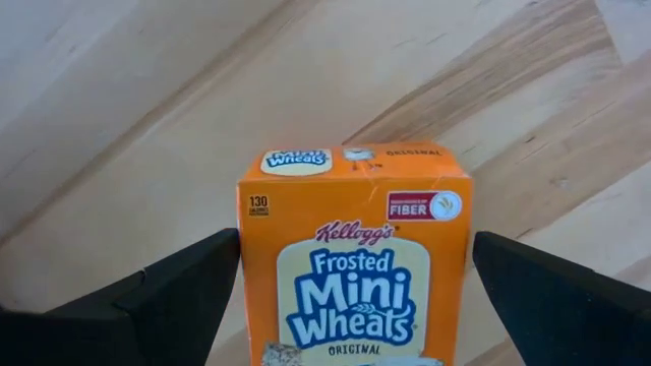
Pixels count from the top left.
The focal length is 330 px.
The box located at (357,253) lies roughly 1 centimetre from the fingertips.
